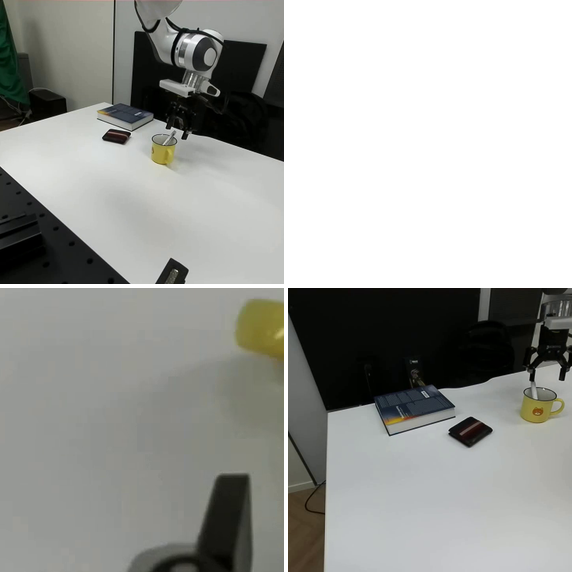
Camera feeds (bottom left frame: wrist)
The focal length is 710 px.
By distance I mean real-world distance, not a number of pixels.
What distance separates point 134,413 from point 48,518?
0.173 ft

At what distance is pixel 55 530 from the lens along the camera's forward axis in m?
0.291

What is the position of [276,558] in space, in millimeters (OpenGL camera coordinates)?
(52, -50, -273)

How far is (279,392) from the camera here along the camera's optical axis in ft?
0.874

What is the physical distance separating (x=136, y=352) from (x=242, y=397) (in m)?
0.043

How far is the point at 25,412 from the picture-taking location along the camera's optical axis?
0.289 m

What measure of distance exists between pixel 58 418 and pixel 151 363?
41mm

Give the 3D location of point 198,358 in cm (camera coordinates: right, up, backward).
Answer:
(2.2, 2.7, -27.2)

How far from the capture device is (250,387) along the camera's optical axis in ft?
0.882

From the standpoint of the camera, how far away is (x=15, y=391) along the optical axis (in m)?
0.289

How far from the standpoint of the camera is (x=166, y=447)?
0.913 feet

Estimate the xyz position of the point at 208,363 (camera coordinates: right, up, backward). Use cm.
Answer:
(2.5, 2.5, -27.2)

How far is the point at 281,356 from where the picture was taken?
0.661 feet

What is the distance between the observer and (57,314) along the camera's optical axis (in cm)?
28.3

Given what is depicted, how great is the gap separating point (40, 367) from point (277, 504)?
0.341 ft

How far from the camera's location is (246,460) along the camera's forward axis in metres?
0.272
